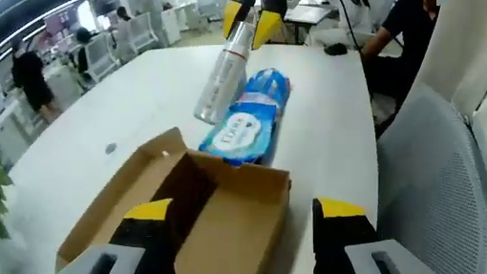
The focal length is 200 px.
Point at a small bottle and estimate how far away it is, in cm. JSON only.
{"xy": [223, 89], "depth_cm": 21.3}
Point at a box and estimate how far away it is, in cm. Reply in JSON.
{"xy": [232, 206], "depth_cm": 29.3}
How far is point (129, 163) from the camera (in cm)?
34.4
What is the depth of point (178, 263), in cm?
21.8
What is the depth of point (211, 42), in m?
3.619
